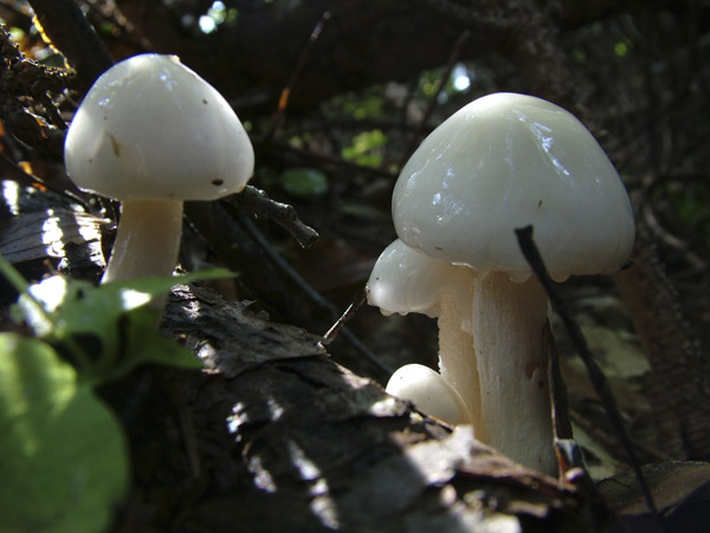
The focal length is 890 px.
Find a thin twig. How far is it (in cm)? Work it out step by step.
Pixel: (586, 358)
Edges: (522, 228), (659, 521)
Size in pixels = √((659 − 522)² + (521 − 228)²) = 323 px
True size ≈ 6.6 cm
Depth = focal length × true size / size in pixels = 890 × 6.6 / 323 = 18.2 cm
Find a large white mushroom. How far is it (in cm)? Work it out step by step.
Pixel: (477, 235)
Edges: (509, 93), (523, 462)
Size in pixels = √((523 − 509)² + (462 − 93)²) = 369 px
True size ≈ 8.8 cm
Depth = focal length × true size / size in pixels = 890 × 8.8 / 369 = 21.2 cm
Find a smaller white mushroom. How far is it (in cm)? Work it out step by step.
Pixel: (154, 156)
Edges: (144, 274), (163, 57)
Size in pixels = √((163 − 144)² + (274 − 57)²) = 218 px
True size ≈ 4.5 cm
Depth = focal length × true size / size in pixels = 890 × 4.5 / 218 = 18.4 cm
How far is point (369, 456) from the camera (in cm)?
17.6
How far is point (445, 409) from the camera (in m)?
0.235
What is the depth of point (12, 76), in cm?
24.5
